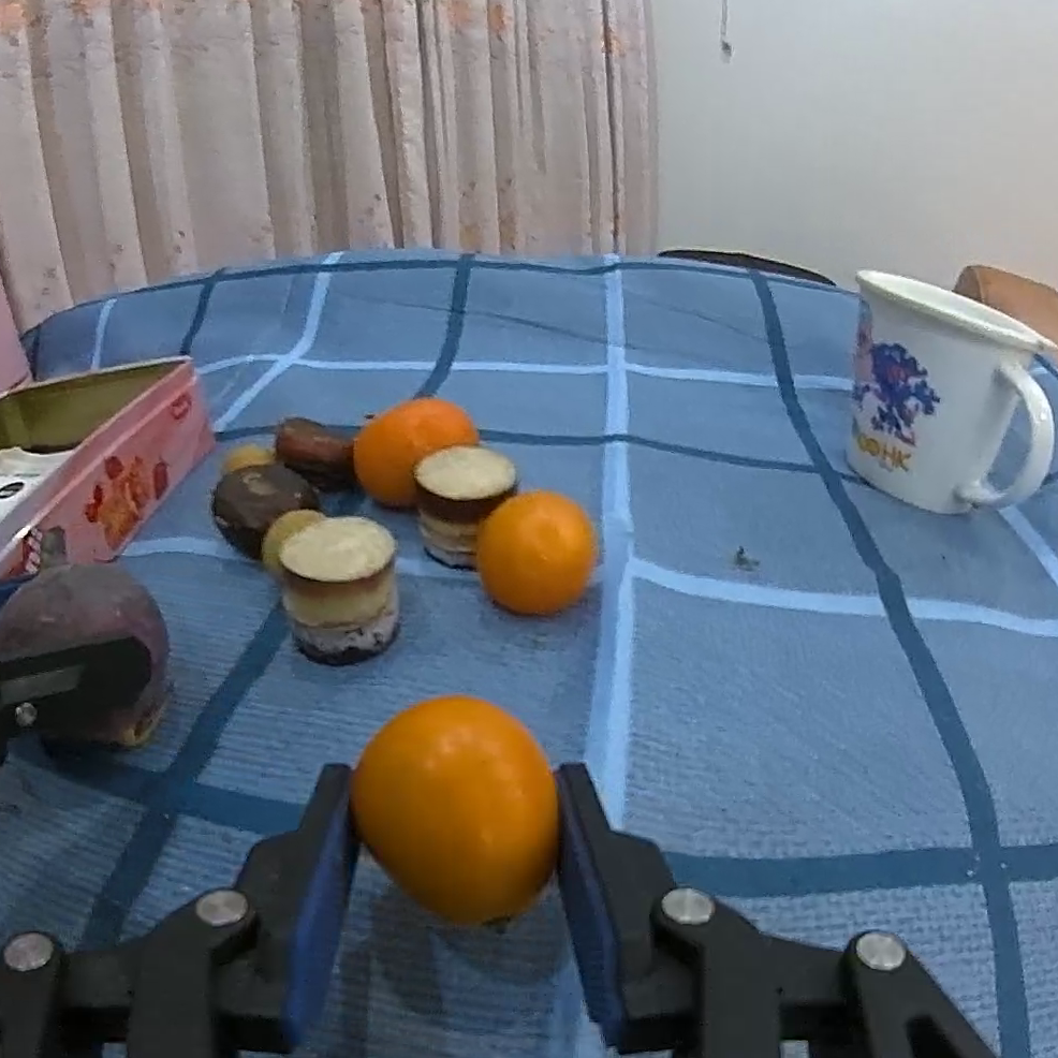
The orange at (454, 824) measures 33 mm across.
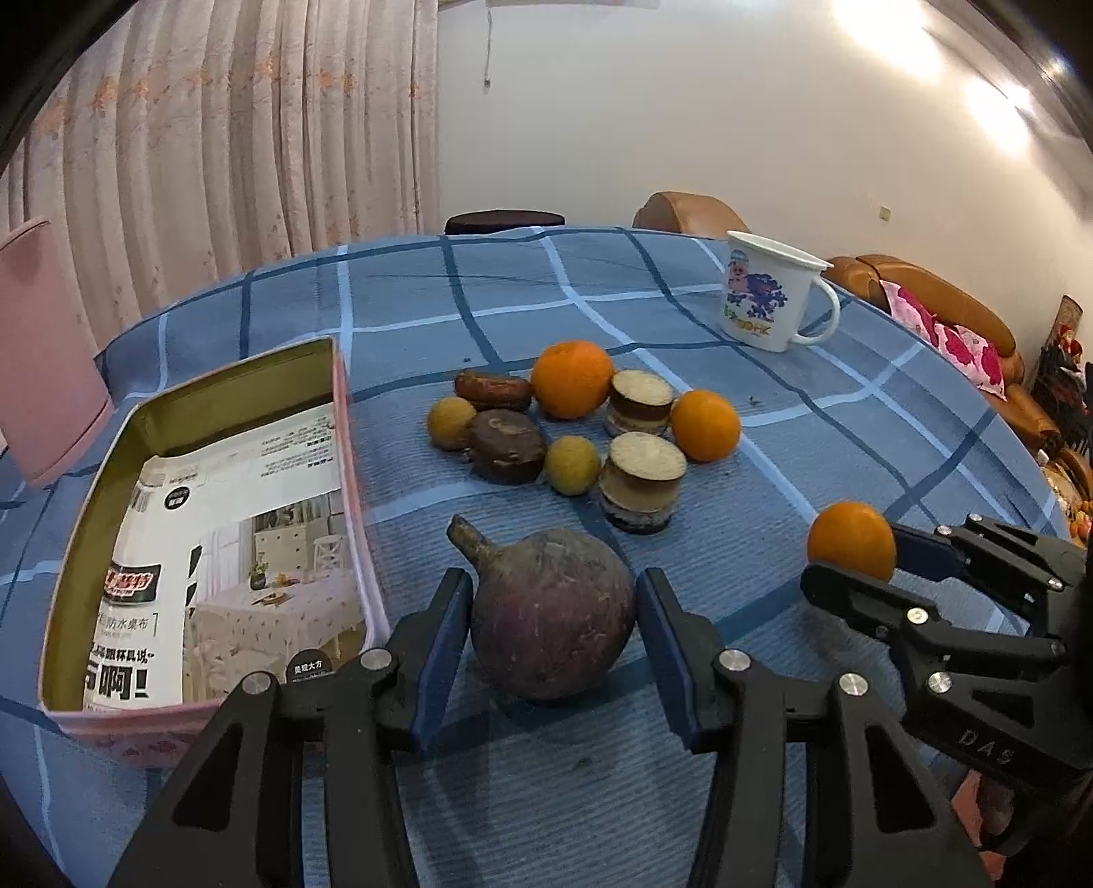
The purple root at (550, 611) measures 42 mm across.
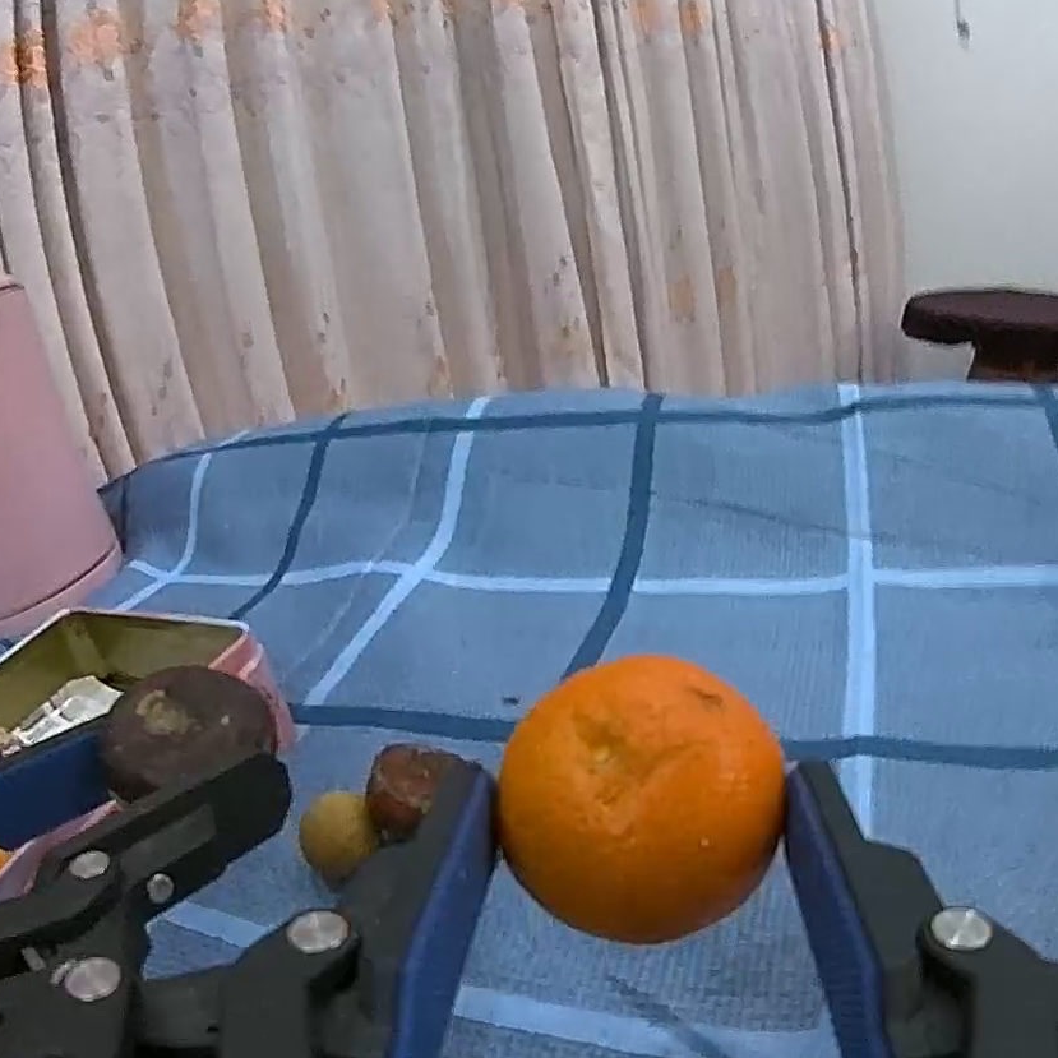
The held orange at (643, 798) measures 44 mm across.
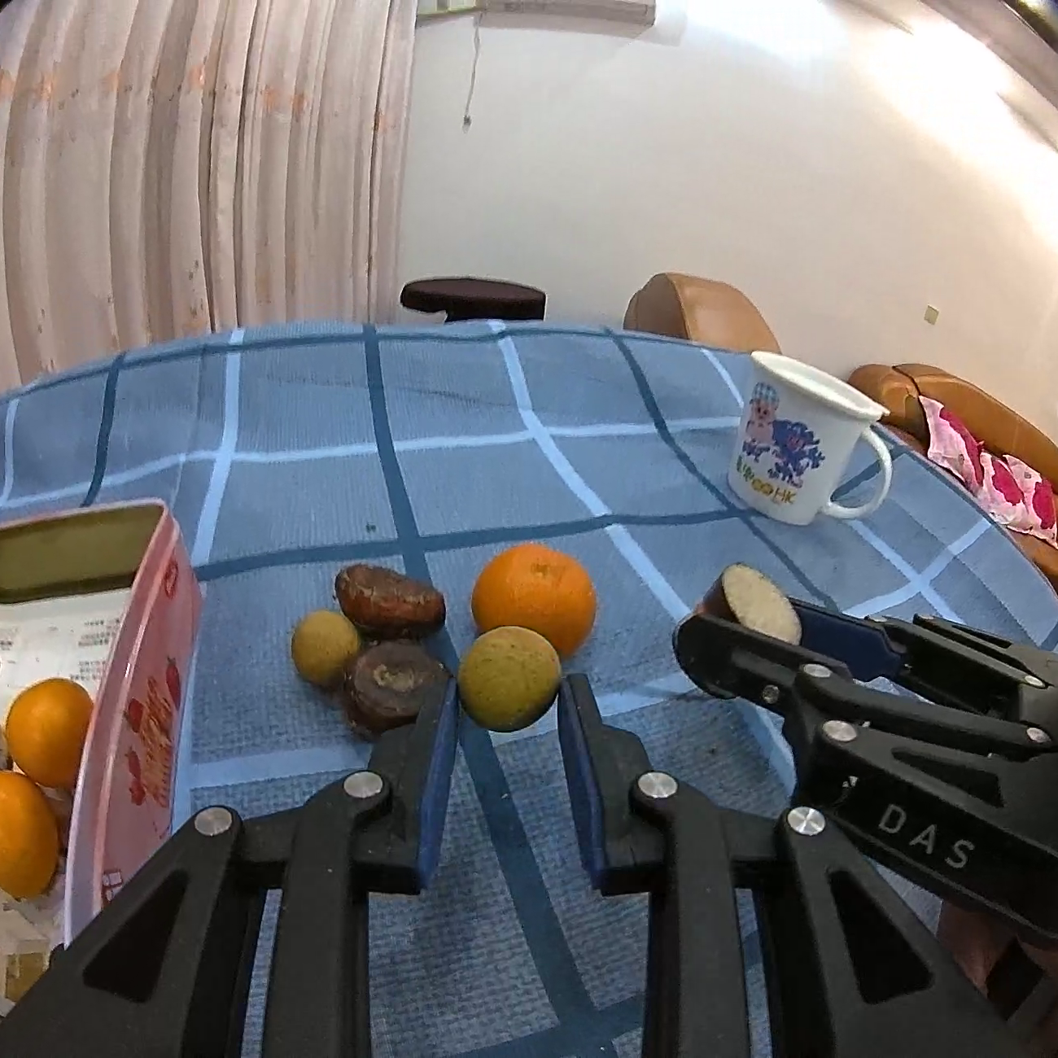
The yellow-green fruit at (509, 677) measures 24 mm across.
